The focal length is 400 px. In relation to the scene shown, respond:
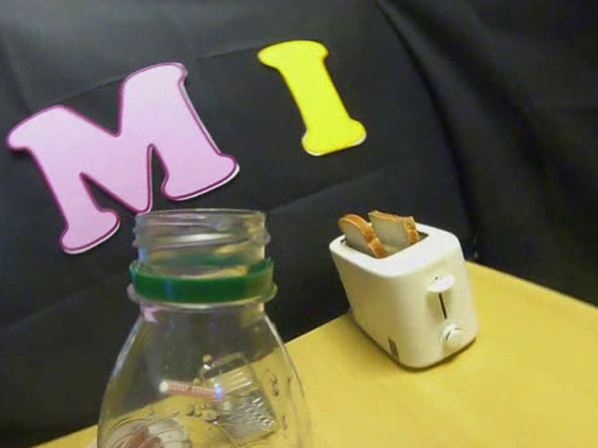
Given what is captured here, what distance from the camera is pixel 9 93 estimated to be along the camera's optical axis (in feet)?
1.830

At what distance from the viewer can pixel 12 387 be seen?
53.1 cm

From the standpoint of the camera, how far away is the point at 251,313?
8.8 centimetres

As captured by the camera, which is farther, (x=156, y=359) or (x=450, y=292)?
(x=450, y=292)

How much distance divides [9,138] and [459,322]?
0.763 meters

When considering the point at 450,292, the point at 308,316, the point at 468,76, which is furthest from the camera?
the point at 468,76

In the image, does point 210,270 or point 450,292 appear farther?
point 450,292

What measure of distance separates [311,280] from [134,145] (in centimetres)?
42.8

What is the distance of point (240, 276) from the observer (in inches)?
3.35

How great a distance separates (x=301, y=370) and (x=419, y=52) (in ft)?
2.932

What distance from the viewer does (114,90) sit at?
63.6cm

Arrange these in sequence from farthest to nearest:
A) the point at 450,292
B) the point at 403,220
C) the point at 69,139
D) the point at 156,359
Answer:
the point at 69,139
the point at 403,220
the point at 450,292
the point at 156,359

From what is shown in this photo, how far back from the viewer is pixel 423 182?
0.902m

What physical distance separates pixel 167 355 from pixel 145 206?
2.006ft

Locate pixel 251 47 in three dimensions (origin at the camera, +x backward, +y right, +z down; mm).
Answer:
(-748, -71, -422)

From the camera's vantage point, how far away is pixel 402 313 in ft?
1.484

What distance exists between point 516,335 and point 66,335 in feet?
2.325

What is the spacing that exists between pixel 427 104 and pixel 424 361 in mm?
731

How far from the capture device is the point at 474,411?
1.172 feet

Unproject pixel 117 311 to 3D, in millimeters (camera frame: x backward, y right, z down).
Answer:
(-614, -307, 162)

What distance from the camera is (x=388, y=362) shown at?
20.42 inches

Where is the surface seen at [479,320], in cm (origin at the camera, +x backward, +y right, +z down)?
(-54.4, 27.5, 14.4)
